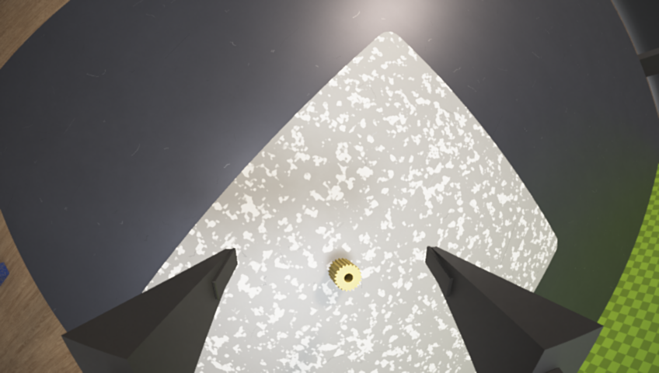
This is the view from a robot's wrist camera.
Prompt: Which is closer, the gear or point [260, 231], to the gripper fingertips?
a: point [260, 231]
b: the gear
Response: b

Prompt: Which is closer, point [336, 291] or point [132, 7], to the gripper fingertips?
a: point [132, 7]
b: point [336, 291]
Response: b

